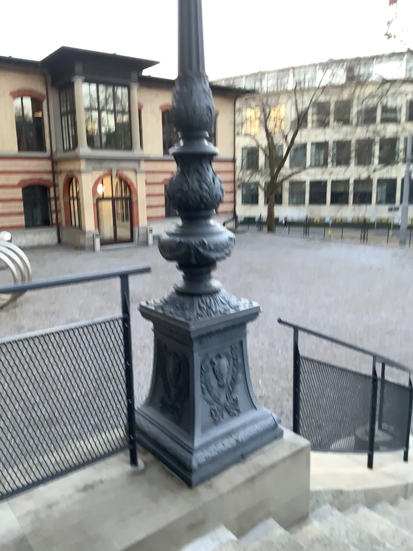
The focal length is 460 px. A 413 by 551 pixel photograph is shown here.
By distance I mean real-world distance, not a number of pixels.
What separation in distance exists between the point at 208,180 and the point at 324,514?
2051mm

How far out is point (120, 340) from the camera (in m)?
2.14

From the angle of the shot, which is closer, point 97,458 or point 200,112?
point 200,112

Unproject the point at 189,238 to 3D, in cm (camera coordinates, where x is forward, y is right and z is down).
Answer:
(215, -8, -14)

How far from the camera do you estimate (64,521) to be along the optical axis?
1.93 meters

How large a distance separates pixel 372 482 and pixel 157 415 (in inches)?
76.8

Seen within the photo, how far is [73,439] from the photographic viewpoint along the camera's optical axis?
209 cm

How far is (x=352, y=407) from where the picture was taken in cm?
340

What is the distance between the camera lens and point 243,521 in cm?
224

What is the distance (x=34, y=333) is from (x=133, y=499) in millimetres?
877

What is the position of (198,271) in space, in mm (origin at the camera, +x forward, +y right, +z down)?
(2207, -37, 9)

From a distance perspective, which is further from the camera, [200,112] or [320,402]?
[320,402]

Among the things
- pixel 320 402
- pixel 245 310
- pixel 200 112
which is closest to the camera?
pixel 200 112

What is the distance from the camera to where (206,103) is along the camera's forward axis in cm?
212

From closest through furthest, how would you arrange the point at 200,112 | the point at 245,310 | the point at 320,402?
the point at 200,112, the point at 245,310, the point at 320,402

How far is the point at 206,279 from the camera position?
2.26m

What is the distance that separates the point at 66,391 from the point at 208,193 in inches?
43.3

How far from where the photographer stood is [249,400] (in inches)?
97.2

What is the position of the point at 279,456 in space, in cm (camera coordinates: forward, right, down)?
(234, 38, 96)

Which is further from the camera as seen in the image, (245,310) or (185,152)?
(245,310)

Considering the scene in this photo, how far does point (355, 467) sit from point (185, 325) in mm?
2220

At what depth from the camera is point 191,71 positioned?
2076mm

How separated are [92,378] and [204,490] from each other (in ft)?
2.42
